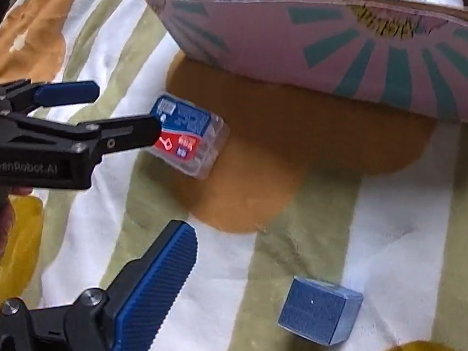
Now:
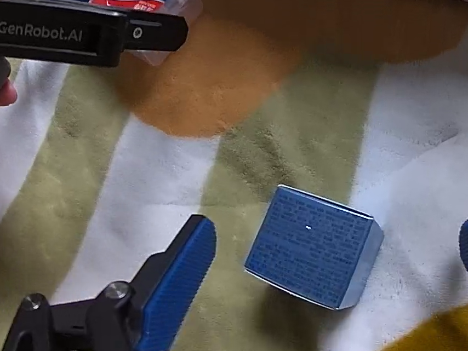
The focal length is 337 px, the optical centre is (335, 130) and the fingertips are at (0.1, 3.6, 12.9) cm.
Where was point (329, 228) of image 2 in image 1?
[323, 302]
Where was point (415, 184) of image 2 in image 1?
[383, 265]
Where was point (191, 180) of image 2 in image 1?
[239, 262]
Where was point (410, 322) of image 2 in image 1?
[378, 350]
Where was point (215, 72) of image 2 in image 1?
[247, 186]
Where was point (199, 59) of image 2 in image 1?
[235, 175]
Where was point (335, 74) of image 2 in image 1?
[330, 187]
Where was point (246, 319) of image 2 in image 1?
[281, 349]
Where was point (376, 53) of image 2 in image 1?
[360, 166]
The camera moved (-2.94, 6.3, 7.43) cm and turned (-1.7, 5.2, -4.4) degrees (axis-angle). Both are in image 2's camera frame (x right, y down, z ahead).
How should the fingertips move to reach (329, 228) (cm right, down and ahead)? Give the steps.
Same point in image 1: (323, 302)
Lens distortion: too large to triangulate
Depth by eye: about 10.9 cm
Right of the camera = (x - centre x) * depth / focal length = (329 - 335) * 10.9 / 337 = -0.2 cm
Down from the camera = (y - centre y) * depth / focal length = (228 - 130) * 10.9 / 337 = 3.2 cm
Offset = (right, down, depth) - fingertips = (-0.2, 3.2, 10.9) - (0.1, 3.6, 12.9) = (-0.3, -0.4, -2.0) cm
Between the fingers? yes
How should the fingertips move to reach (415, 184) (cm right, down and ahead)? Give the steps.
Same point in image 1: (383, 265)
Lens distortion: small
Corrected for the turn = (383, 265) rotated by (1.7, -5.2, 4.4) degrees = (342, 255)
Shift in x = 342 - 415 = -73 px
Pixels from centre = 342 - 335 = 7 px
Depth = (focal length * move right - pixels from centre * move ahead) / shift = (337 * (-2.94) - 7 * 7.43) / (-73) = (-990.78 - 52.01) / (-73) = -1042.79 / (-73) = 14.3 cm
Right of the camera = (x - centre x) * depth / focal length = (415 - 335) * 14.3 / 337 = 3.4 cm
Down from the camera = (y - centre y) * depth / focal length = (184 - 130) * 14.3 / 337 = 2.3 cm
Offset = (right, down, depth) - fingertips = (3.4, 2.3, 14.3) - (0.1, 3.6, 12.9) = (3.3, -1.3, 1.4) cm
Between the fingers? no
